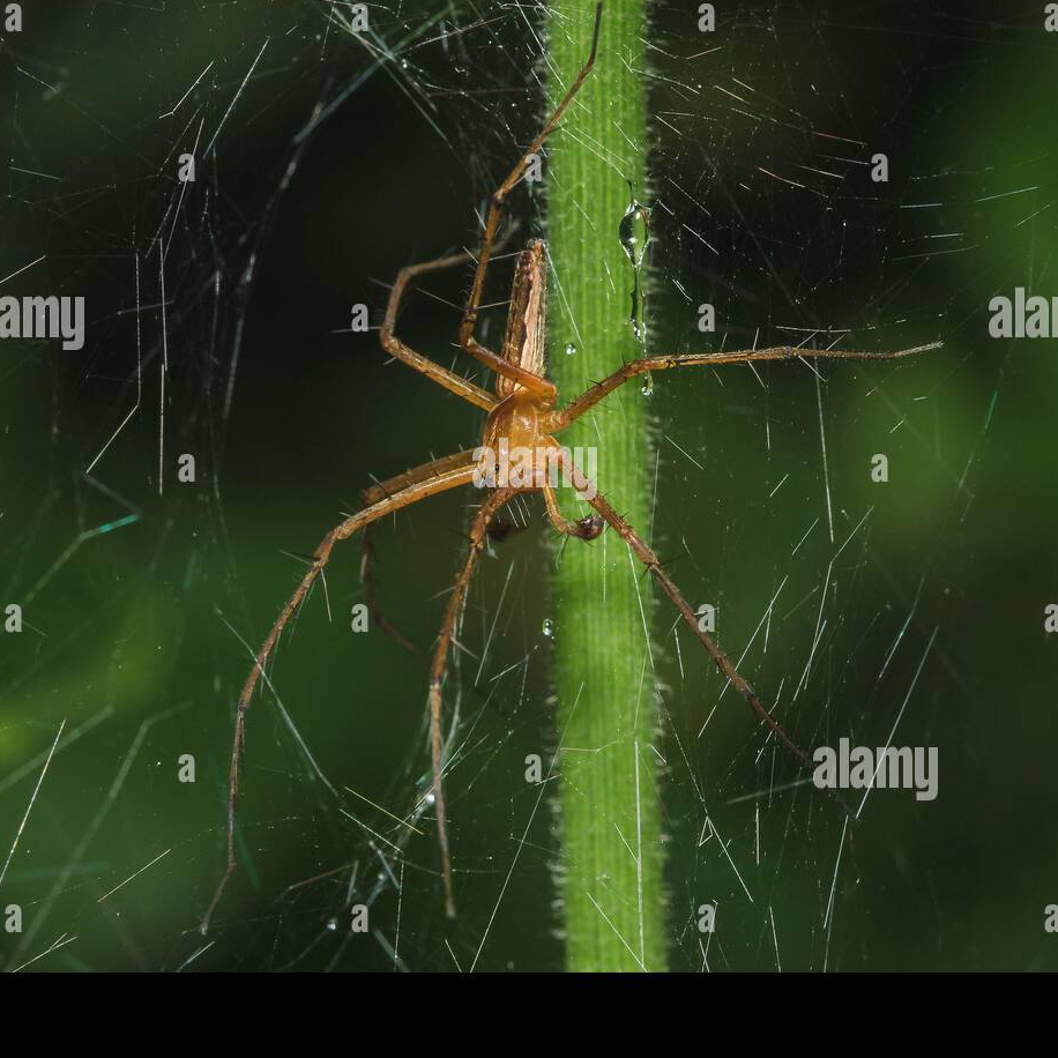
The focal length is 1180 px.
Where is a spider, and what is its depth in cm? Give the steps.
Pixel: (487, 469)
Opposite edges: (202, 926), (600, 2)
Apparent size = √((600 − 202)² + (926 − 2)²) = 1006 px
True size ≈ 4.5 cm
Depth = focal length × true size / apparent size = 1180 × 4.5 / 1006 = 5.3 cm
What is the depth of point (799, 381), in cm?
5.2
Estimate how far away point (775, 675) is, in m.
0.05
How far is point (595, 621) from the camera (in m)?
0.05
